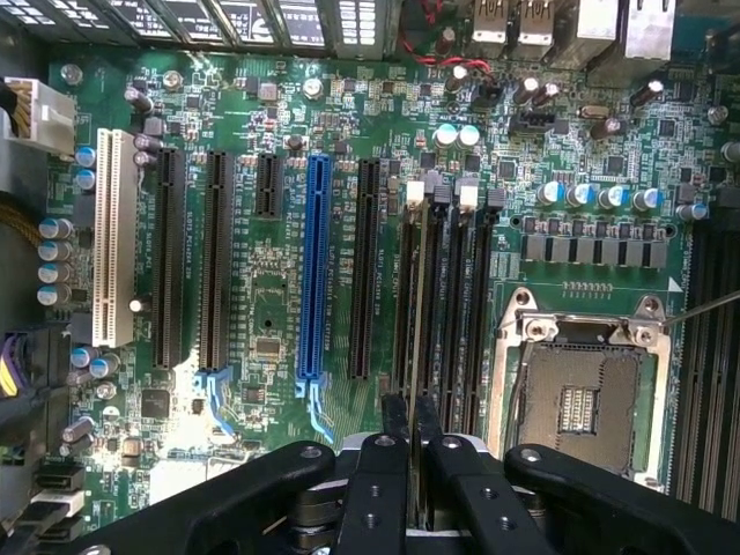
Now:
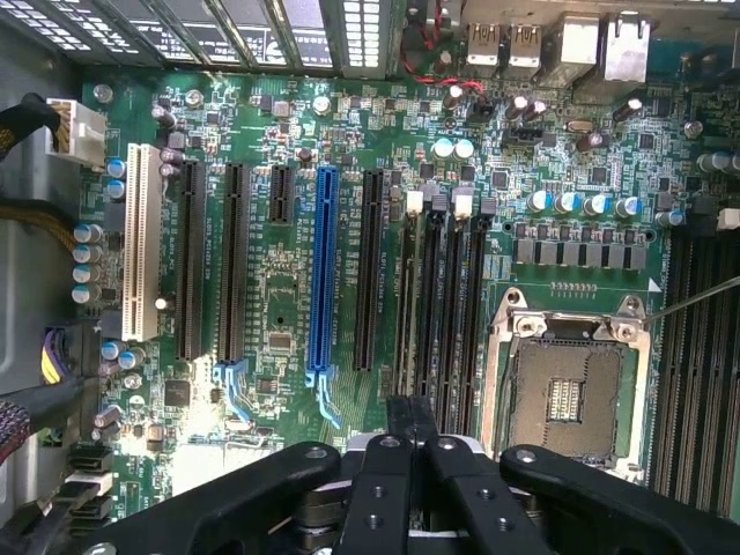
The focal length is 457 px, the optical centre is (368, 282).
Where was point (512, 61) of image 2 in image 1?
[522, 39]
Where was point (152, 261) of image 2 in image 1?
[125, 259]
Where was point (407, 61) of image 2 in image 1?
[407, 40]
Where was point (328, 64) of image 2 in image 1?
[320, 42]
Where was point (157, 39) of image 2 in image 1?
[132, 15]
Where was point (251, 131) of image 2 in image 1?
[235, 116]
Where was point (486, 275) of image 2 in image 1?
[492, 274]
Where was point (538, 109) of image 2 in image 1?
[550, 91]
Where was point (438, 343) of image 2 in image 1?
[441, 349]
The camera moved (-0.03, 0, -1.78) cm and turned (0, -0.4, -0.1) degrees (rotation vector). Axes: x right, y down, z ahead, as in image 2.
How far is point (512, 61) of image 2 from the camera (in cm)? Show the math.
Same point in image 1: (522, 39)
Lens distortion: small
With the camera's turn undone = (522, 39) rotated by (0, 0.4, 0.1) degrees = (526, 39)
Disparity in y = 39 - 61 = -22 px
Pixels from centre = 39 - 282 = -243 px
Depth = (focal length * move down - pixels from centre * move ahead) / disparity = (457 * 0 - (-243) * (-1.78)) / (-22) = (0 - 432.54) / (-22) = -432.54 / (-22) = 19.7 cm
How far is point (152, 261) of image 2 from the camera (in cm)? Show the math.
Same point in image 1: (125, 259)
Lens distortion: small
With the camera's turn undone = (125, 259) rotated by (0, 0.4, 0.1) degrees = (129, 259)
Disparity in x = 129 - 152 = -23 px
Pixels from centre = 129 - 368 = -239 px
Depth = (focal length * move right - pixels from centre * move ahead) / disparity = (457 * (-0.03) - (-239) * (-1.78)) / (-23) = (-13.71 - 425.42) / (-23) = -439.13 / (-23) = 19.1 cm
